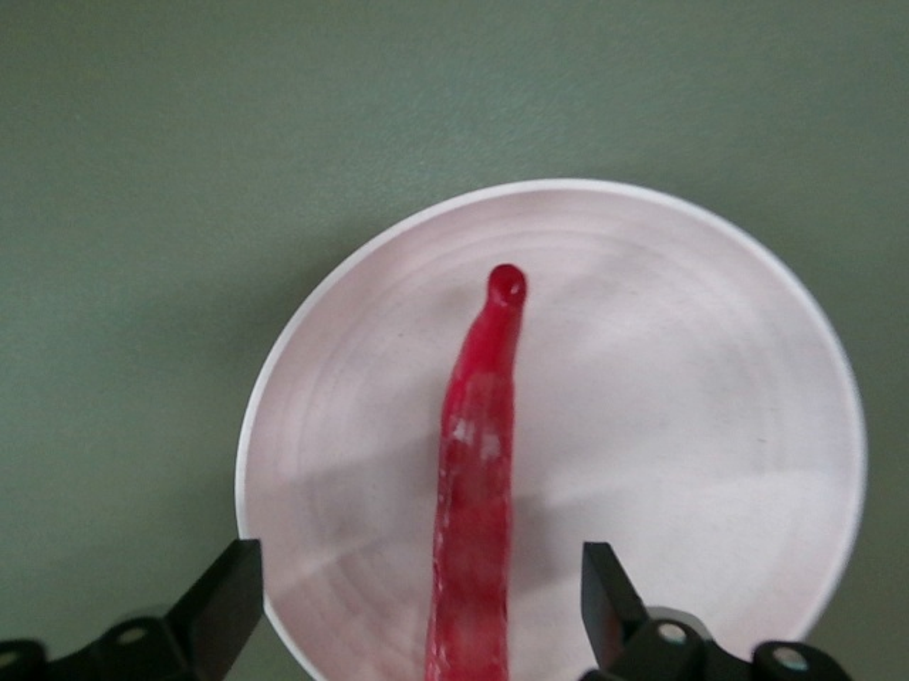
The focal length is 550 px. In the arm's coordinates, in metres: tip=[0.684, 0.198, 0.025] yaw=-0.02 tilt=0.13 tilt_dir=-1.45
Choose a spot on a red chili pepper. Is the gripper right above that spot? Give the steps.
Red chili pepper: pixel (472, 546)
Where the gripper would land: (428, 503)
Gap right in the image ≈ 0.015 m
Gap up in the image ≈ -0.003 m
Image right, in the arm's axes = (cos(yaw), sin(yaw)) = (cos(-0.02), sin(-0.02)) = (1.000, -0.020)
Image up, in the arm's axes = (-sin(yaw), cos(yaw)) = (0.020, 1.000)
Move = gap right × image right + gap up × image up = 0.015 × (1.000, -0.020) + (-0.003) × (0.020, 1.000) = (0.015, -0.003) m
New position = tip + move = (0.684, 0.198) + (0.015, -0.003) = (0.699, 0.195) m
Distance to move = √(0.015² + (-0.003)²) = 0.015 m
Lined up (within 0.02 m)? 0.015 < 0.02, so yes
